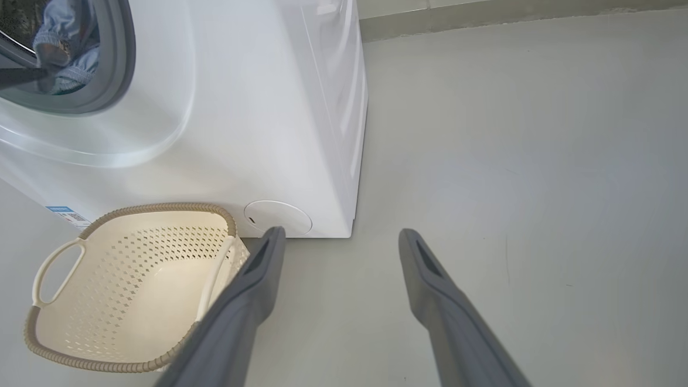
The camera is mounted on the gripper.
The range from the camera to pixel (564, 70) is 65 cm.
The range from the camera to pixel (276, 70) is 24 cm.
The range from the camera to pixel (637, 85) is 57 cm.
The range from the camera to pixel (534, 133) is 54 cm.
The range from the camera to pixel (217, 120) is 29 cm.
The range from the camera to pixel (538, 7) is 81 cm.
